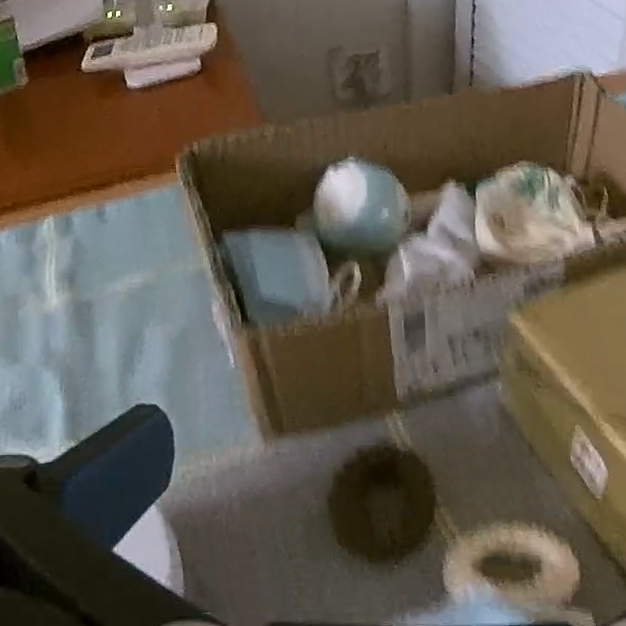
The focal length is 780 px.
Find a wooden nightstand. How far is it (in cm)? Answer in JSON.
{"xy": [33, 158], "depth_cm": 59.7}
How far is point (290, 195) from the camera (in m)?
0.395
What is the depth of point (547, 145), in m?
0.442
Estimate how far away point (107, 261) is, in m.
0.405
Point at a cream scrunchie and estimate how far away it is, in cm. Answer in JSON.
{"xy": [512, 564], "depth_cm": 26.2}
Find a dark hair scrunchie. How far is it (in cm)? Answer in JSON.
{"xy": [382, 500], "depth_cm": 28.5}
